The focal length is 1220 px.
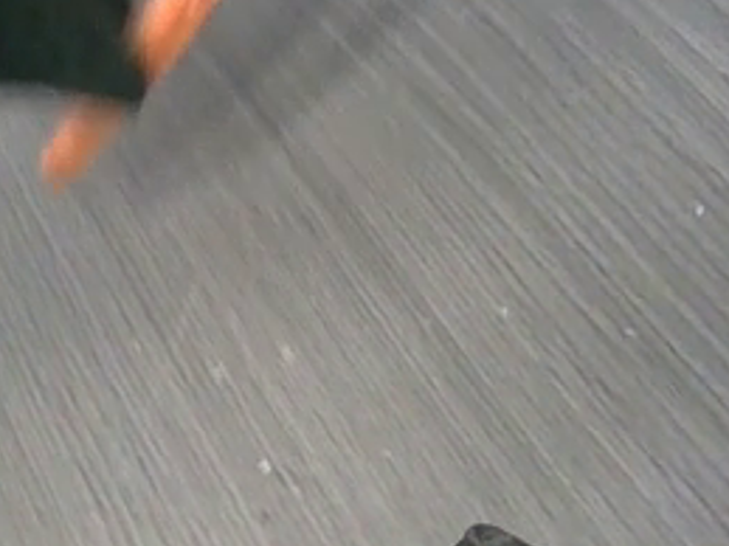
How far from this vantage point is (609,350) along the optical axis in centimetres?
32.5

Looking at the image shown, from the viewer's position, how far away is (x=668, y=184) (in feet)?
1.105

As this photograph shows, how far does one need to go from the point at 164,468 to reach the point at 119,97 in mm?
110

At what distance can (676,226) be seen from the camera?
33.2 centimetres

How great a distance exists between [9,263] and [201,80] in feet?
0.298

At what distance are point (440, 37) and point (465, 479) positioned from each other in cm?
13.6

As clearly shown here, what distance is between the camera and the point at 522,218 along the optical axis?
34.9 cm

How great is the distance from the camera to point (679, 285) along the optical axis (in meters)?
0.325

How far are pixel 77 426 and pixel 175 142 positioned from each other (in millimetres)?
100

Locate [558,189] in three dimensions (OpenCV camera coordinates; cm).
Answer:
(4.9, -2.1, 34.7)

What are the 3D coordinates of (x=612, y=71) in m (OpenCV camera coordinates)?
(0.064, -0.053, 0.356)

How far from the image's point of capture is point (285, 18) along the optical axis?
1.337 feet

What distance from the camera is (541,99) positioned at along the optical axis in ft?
1.183

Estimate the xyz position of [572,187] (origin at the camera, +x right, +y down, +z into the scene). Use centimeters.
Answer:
(5.3, -2.2, 34.6)

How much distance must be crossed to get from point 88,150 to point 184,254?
0.049 meters

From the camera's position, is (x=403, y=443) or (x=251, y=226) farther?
(x=251, y=226)

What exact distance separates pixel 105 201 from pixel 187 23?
0.088 m

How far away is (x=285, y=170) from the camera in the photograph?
0.384 metres

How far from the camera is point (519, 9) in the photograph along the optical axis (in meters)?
0.375
